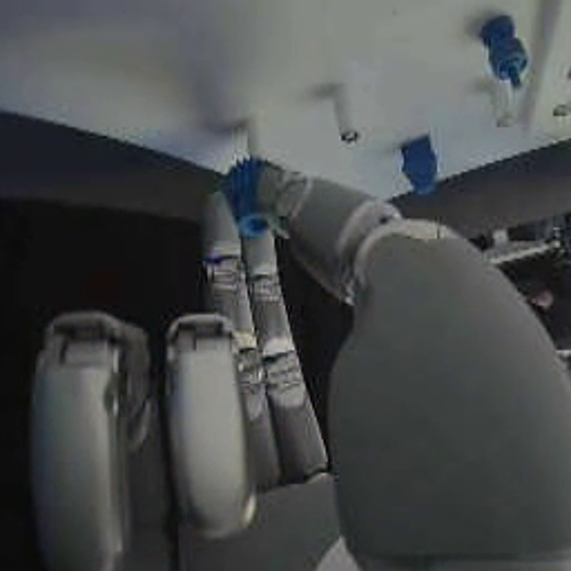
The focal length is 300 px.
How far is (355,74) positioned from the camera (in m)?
0.108

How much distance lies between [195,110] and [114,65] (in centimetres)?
3.7

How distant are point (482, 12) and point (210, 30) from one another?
92 mm

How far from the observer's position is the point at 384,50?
9.6cm

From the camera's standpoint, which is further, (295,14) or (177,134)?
(177,134)

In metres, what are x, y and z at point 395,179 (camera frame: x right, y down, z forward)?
(0.082, -0.065, 0.212)

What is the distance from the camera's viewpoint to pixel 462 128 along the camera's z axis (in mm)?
149

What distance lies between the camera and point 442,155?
18.1 cm

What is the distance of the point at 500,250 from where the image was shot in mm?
1213

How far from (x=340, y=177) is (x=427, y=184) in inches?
2.38

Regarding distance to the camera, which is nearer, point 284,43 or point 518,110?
point 284,43

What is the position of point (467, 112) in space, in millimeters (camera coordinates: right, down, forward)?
(96, -78, 134)

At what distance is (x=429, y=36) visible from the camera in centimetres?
8.9

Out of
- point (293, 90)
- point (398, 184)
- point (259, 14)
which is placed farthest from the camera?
point (398, 184)

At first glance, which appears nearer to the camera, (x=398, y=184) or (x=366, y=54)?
(x=366, y=54)

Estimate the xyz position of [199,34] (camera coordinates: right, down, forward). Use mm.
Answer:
(-28, -62, 81)

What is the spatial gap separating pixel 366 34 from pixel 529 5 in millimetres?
62

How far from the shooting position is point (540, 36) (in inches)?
2.94

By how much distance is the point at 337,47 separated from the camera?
0.095 meters

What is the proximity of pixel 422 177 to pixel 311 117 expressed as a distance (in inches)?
2.88

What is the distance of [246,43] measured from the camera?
0.088 metres

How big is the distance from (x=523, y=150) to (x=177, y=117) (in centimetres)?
23.3

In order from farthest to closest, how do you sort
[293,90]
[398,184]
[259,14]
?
[398,184] → [293,90] → [259,14]
